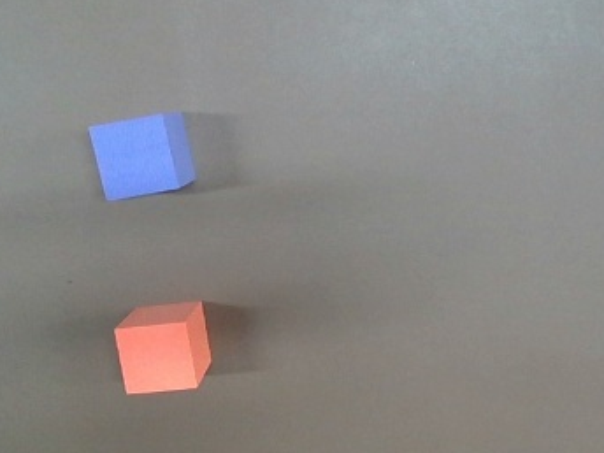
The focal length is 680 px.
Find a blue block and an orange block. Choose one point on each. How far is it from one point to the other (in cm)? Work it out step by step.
Blue block: at (144, 158), depth: about 53.0 cm
Orange block: at (164, 339), depth: about 57.7 cm
Gap across the image: about 14.8 cm
Depth gap = 57.7 - 53.0 = 4.7 cm
Total distance = sqrt(gap across the image^2 + depth gap^2) = sqrt(14.8^2 + 4.7^2) = 15.5 cm
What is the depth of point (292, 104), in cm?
58.3
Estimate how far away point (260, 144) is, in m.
0.591
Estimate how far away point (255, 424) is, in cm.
65.4
